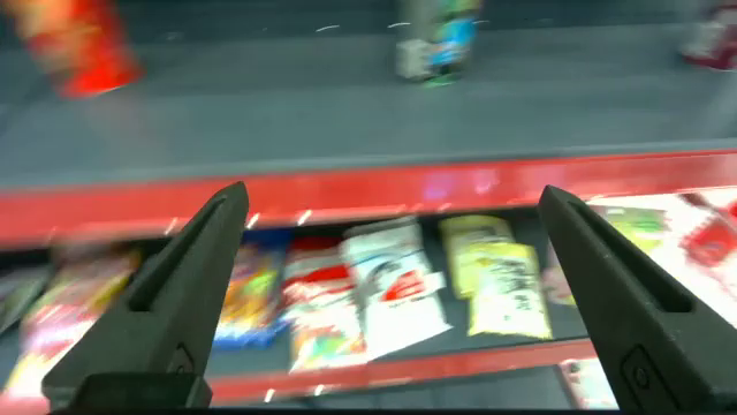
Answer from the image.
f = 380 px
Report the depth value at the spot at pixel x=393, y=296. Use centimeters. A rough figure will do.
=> The distance between the lens and the spot at pixel x=393, y=296 is 66 centimeters.
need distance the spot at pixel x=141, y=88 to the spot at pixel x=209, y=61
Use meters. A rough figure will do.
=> The spot at pixel x=141, y=88 and the spot at pixel x=209, y=61 are 0.09 meters apart.
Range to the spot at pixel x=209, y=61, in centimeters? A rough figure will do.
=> Seen from the camera, the spot at pixel x=209, y=61 lies at a depth of 48 centimeters.
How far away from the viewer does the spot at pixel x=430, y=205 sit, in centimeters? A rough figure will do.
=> The distance between the lens and the spot at pixel x=430, y=205 is 34 centimeters.
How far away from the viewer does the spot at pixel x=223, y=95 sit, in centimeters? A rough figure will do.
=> In camera coordinates, the spot at pixel x=223, y=95 has a depth of 42 centimeters.
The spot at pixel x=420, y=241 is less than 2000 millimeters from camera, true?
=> yes
